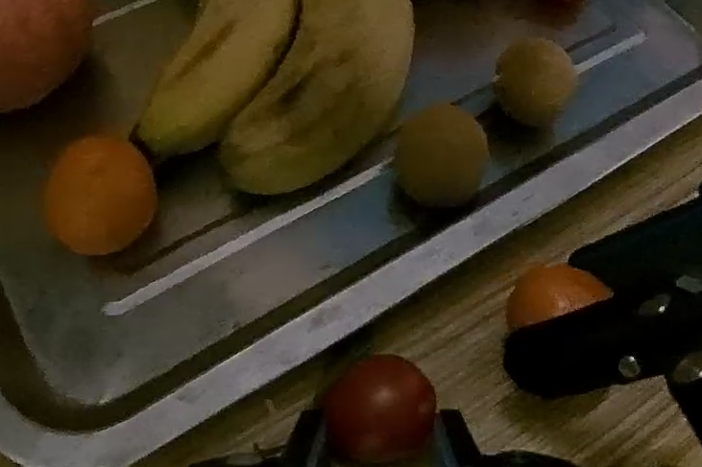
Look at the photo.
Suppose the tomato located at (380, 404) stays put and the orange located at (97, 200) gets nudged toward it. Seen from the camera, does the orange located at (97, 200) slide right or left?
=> Right
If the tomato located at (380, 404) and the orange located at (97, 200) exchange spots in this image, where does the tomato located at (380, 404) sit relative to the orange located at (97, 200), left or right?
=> Left
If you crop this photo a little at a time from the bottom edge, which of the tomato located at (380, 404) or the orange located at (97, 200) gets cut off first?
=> The tomato
